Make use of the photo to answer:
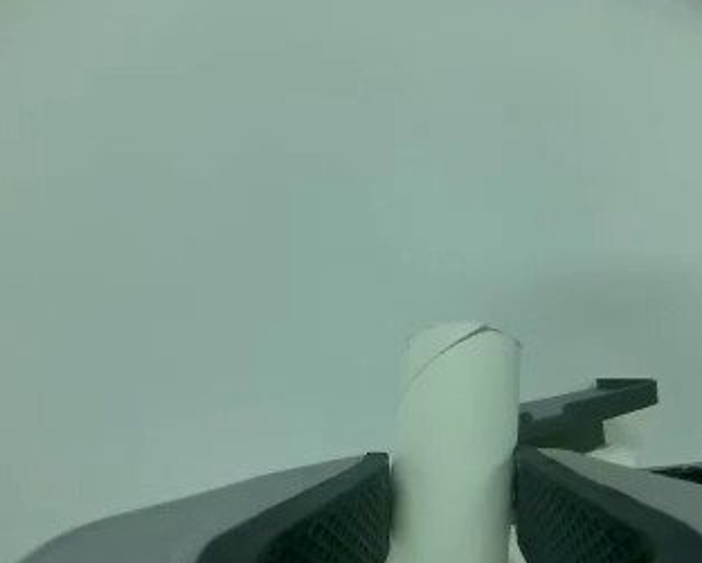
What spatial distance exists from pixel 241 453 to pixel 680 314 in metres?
0.541

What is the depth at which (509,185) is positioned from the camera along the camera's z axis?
1.199 feet

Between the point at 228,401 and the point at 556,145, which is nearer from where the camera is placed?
the point at 228,401

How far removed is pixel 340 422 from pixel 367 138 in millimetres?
305

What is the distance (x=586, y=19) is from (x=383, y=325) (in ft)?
2.436

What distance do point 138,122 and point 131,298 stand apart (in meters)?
0.220

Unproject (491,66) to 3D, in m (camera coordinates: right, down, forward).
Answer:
(0.191, -0.321, 0.421)

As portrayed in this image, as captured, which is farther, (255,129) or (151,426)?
(255,129)

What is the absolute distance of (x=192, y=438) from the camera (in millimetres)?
298

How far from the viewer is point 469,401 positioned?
0.104 meters

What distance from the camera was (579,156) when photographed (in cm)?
38.0

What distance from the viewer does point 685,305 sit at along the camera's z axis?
31.6 cm

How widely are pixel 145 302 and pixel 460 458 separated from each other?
1.100 ft

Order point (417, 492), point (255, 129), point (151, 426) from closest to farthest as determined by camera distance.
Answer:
point (417, 492) < point (151, 426) < point (255, 129)

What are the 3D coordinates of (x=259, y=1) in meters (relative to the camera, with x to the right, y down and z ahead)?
(-0.162, -0.427, 0.451)

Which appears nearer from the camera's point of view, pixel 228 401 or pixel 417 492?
pixel 417 492

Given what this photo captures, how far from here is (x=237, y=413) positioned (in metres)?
0.304

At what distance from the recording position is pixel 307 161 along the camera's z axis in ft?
1.219

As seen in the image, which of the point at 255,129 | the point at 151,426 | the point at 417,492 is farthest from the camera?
the point at 255,129

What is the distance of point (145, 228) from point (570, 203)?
1.611ft

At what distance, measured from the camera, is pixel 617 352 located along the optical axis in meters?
0.307

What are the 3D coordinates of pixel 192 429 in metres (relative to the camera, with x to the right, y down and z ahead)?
(-0.151, 0.133, 0.300)

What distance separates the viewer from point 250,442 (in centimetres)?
29.7
